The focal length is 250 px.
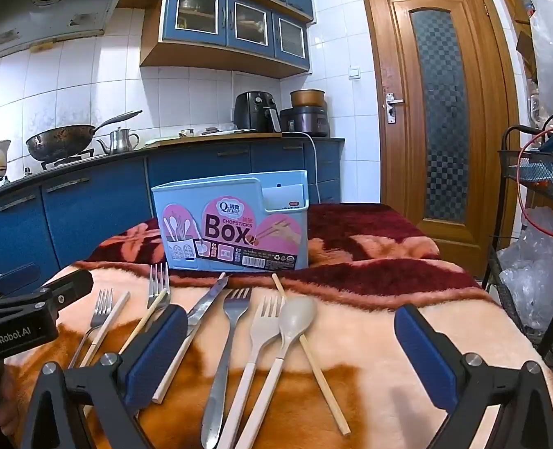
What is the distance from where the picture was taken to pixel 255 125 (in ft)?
4.243

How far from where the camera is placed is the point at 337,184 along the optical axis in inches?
64.18

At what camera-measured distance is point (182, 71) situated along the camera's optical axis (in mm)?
1210

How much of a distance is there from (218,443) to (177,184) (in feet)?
1.034

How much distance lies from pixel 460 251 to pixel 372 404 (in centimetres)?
144.8

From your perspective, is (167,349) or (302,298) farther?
(302,298)

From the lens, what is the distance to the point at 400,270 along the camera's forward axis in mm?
244

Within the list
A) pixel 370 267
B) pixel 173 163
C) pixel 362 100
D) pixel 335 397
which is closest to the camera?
pixel 335 397

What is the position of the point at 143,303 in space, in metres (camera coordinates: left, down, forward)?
(0.139, 0.080, 0.226)

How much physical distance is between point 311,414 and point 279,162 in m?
1.172

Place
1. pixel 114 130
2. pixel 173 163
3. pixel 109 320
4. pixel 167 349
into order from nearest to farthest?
pixel 167 349, pixel 109 320, pixel 173 163, pixel 114 130

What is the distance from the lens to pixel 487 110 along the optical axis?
867 millimetres

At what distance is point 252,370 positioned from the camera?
138 mm

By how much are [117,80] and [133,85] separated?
0.333ft

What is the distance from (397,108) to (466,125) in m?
0.407

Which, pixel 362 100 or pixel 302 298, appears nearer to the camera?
pixel 302 298

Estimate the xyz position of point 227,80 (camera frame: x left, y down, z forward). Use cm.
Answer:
(33.0, -94.8, 143.7)

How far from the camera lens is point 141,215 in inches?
30.13

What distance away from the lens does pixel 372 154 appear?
145.7 cm

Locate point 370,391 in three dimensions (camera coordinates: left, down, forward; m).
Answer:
(-0.054, 0.097, 0.115)

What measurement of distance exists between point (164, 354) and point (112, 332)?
156 mm

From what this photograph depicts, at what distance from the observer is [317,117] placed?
1.448 metres

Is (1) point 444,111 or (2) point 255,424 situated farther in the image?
(1) point 444,111
